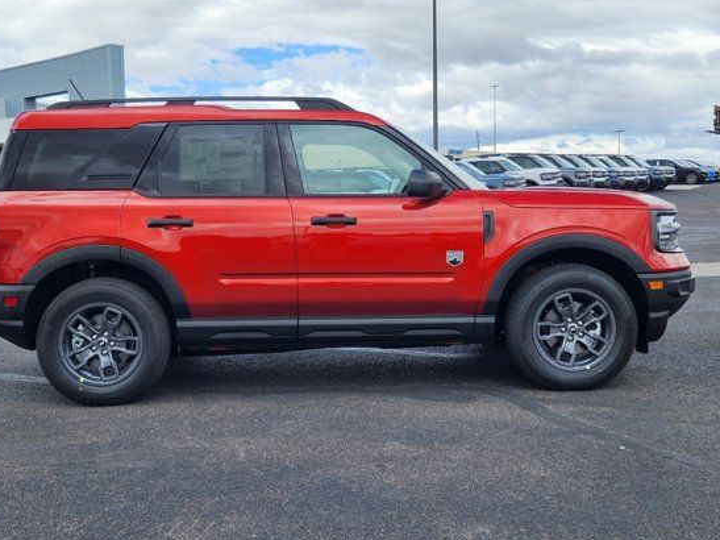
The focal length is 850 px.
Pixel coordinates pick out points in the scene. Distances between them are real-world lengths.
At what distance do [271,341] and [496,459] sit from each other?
5.84 feet

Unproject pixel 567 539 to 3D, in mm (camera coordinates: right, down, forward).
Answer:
(794, 1028, 3289)

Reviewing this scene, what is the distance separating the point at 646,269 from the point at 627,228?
29cm

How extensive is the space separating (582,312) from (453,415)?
3.92 ft

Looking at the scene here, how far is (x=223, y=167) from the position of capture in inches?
214

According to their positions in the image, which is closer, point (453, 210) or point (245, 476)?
point (245, 476)

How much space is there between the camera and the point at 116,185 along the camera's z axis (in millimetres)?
5343

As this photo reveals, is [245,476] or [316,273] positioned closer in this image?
[245,476]

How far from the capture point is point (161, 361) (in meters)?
5.31

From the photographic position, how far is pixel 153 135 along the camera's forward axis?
17.8 feet

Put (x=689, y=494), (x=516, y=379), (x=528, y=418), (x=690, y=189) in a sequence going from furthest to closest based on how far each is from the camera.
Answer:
(x=690, y=189), (x=516, y=379), (x=528, y=418), (x=689, y=494)

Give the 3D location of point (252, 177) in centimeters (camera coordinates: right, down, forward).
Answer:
(-69, -59, 541)

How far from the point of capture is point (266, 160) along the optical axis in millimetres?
5433

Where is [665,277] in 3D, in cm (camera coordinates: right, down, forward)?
(197, 5, 554)

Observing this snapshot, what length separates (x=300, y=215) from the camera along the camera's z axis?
5.29 m

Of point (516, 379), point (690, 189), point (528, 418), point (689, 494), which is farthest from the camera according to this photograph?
point (690, 189)

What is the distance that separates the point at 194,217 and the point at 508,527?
9.20 ft

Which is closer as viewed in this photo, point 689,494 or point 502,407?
point 689,494

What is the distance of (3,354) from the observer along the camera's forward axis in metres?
7.02

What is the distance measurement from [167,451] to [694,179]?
52.0 metres

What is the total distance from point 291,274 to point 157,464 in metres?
1.55

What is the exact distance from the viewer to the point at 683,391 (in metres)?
5.56

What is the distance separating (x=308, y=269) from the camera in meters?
5.31
